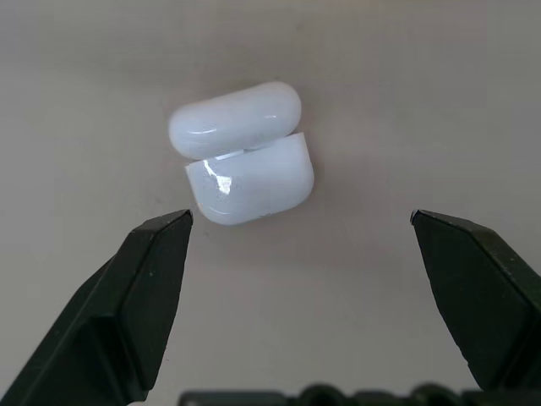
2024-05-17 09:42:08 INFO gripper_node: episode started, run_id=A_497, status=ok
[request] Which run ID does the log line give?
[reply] A_497
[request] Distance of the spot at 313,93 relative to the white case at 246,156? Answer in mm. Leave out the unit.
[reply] 41
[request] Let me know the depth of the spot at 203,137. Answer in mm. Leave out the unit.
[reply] 113
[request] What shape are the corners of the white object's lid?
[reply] Smoothly rounded
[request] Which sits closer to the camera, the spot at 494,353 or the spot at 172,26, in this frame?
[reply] spot at 494,353
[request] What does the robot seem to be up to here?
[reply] It seems to be getting ready to pick up the small white case.
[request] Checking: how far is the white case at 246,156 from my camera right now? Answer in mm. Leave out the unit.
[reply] 123
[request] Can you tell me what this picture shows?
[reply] A glossy white case with its lid open lies on a plain pale surface, with two black gripper fingers in the foreground.
